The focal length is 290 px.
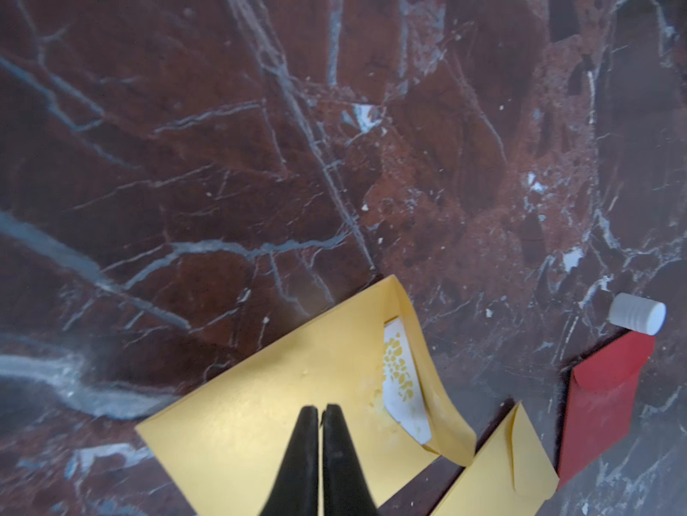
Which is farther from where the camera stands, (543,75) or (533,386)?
(533,386)

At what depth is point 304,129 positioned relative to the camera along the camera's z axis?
0.104 metres

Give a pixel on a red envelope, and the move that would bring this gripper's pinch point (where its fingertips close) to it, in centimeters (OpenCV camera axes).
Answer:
(602, 401), offset (21.4, 5.8, 15.5)

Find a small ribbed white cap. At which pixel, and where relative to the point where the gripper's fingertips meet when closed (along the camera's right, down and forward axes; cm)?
[637, 312], offset (21.8, -1.3, 13.1)

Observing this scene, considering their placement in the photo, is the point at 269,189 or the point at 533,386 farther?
the point at 533,386

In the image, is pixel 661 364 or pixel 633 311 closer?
pixel 633 311

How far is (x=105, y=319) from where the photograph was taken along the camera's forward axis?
8.4 cm

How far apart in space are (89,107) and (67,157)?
0.047ft

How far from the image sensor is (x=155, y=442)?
97 mm

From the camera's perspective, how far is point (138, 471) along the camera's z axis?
0.096 meters

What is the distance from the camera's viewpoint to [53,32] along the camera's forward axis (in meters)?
0.068

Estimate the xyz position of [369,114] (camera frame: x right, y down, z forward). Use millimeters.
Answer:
(10, -53, 115)

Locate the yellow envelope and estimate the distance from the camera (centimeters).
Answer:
(266, 429), 11.5 centimeters

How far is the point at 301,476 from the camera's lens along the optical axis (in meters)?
0.066

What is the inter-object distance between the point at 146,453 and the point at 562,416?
27.9 cm

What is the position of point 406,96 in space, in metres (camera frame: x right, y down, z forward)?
(0.025, -0.062, 0.121)

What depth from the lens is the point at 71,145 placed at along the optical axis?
7.4cm

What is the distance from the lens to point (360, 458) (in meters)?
0.141

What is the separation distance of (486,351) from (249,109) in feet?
0.562

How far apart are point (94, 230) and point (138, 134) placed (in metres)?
0.030
